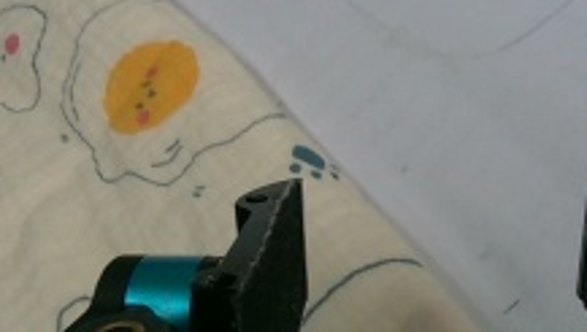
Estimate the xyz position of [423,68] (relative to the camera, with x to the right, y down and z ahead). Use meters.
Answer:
(0.040, -0.030, 0.178)

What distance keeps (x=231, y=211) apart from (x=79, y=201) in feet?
0.21

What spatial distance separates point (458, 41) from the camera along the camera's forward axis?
0.584 feet

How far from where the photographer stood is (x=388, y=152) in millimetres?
167

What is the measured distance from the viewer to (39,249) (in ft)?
0.64

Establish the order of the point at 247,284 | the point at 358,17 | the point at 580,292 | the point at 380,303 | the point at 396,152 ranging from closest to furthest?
the point at 247,284 < the point at 580,292 < the point at 380,303 < the point at 396,152 < the point at 358,17

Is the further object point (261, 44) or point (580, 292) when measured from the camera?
point (261, 44)

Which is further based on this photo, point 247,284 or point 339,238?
point 339,238

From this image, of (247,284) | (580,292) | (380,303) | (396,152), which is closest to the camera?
(247,284)

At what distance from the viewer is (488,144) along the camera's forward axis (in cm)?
15.6

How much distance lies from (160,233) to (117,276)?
8.3 cm

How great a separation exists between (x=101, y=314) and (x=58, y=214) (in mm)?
131

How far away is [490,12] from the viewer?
0.18 meters

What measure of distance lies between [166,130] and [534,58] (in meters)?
0.11

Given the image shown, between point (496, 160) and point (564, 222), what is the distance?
25mm

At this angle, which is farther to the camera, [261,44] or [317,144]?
[261,44]

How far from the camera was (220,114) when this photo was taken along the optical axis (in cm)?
17.0

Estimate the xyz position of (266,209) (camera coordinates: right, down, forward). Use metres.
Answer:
(-0.004, 0.007, 0.091)

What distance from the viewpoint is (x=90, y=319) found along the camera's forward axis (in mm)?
76

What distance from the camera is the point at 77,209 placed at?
0.20 meters

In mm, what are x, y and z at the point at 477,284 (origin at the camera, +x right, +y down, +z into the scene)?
(45, 29, 138)

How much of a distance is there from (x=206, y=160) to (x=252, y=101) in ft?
0.07

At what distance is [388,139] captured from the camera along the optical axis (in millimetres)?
169
